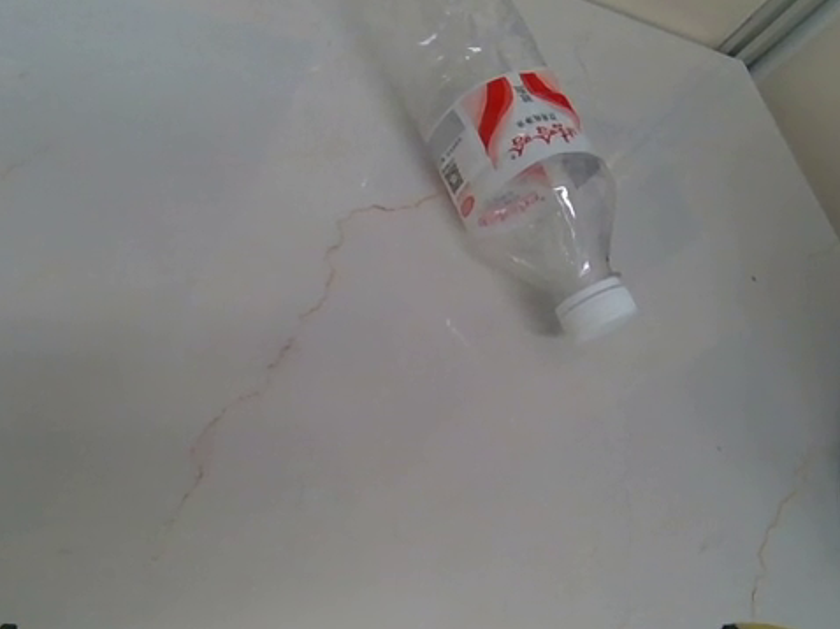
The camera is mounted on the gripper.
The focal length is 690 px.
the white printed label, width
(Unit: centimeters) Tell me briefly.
The white printed label: about 6.4 centimeters.
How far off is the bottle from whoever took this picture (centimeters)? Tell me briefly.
About 30.0 centimeters.
